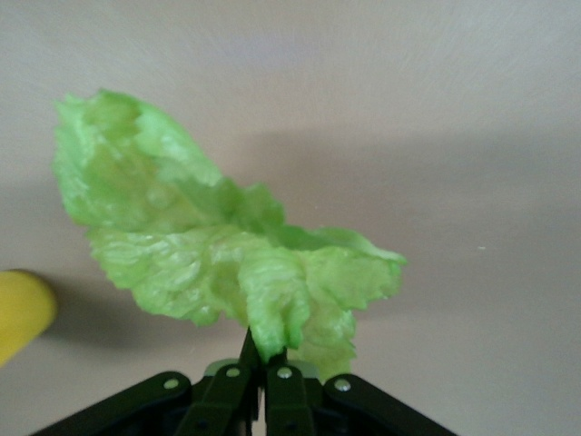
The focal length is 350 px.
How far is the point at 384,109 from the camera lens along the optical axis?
0.196 metres

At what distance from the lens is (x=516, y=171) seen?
20.8cm

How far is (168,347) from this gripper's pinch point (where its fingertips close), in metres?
0.111

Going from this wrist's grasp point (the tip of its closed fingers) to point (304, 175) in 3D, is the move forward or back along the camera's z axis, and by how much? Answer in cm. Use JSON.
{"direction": "forward", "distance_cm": 4.3}

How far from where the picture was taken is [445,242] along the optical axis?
221mm

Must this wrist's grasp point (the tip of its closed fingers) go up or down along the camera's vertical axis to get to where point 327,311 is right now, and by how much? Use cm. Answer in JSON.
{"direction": "up", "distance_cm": 1.8}

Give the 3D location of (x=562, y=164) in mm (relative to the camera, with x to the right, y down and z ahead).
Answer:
(160, -32, 207)

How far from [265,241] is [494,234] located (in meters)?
0.154

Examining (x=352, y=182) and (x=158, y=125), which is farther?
(x=352, y=182)

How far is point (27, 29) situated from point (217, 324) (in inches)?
7.82

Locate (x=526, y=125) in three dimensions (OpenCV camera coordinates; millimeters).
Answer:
(135, -54, 200)

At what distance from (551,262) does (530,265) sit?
0.53 inches

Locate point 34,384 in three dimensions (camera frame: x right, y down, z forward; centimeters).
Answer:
(-18.4, 11.8, 24.9)

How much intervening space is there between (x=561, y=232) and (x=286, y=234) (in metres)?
0.186

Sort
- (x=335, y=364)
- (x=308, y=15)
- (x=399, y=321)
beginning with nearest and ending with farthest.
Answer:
(x=335, y=364) → (x=308, y=15) → (x=399, y=321)

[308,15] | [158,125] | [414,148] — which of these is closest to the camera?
[158,125]

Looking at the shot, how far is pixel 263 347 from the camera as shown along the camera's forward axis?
14.0 centimetres

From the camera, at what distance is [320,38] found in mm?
185

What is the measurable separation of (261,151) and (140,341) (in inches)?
6.09

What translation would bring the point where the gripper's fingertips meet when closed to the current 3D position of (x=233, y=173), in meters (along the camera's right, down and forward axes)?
(-0.024, -0.086, 0.042)

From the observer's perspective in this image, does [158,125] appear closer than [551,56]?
Yes

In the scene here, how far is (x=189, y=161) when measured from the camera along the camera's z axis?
0.133 m

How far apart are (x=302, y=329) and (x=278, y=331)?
1.2cm

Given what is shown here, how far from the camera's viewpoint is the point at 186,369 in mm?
247

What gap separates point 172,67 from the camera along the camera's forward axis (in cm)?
18.8

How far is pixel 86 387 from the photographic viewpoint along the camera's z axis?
25.0 centimetres

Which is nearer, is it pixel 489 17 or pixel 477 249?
pixel 489 17
